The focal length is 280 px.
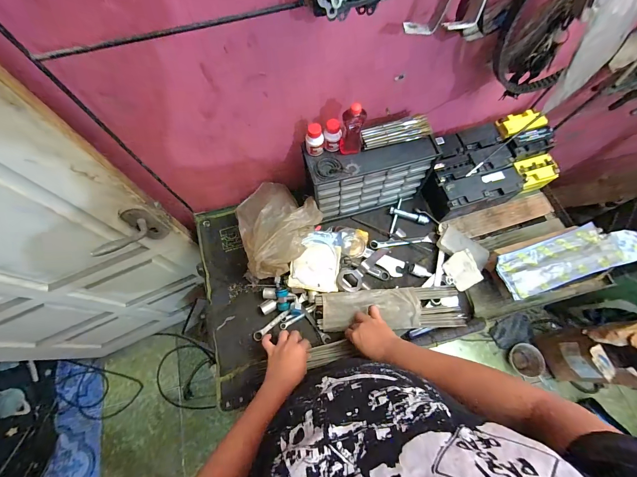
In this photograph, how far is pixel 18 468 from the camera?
1118 millimetres

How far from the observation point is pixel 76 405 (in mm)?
1280

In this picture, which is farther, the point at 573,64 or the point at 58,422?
the point at 58,422

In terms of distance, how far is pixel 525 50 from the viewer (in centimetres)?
52.0

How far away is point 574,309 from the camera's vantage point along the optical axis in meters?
1.259

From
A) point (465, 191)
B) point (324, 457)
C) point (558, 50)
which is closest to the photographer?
point (324, 457)

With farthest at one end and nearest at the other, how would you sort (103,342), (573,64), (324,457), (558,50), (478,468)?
(103,342) → (558,50) → (573,64) → (324,457) → (478,468)

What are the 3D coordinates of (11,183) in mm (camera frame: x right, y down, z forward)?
(-491, -88, 448)

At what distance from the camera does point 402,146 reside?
63.9cm

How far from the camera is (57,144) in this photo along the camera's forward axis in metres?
0.424

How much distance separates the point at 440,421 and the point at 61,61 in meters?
0.626

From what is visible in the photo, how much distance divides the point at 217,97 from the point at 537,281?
0.793 metres

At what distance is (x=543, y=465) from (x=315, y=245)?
56.7cm

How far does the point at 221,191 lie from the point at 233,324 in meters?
0.366

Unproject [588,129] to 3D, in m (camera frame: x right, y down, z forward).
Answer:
(1.253, -0.507, 1.301)

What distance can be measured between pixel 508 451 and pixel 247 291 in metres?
0.622

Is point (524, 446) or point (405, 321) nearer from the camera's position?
point (524, 446)

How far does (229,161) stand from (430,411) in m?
0.657

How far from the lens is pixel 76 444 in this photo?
1232 mm

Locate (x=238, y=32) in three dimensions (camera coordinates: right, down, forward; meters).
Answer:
(-0.122, -0.313, 0.427)

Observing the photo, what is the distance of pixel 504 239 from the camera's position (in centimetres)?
76.8

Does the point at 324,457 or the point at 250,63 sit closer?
the point at 324,457

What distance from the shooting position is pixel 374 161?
0.634 meters
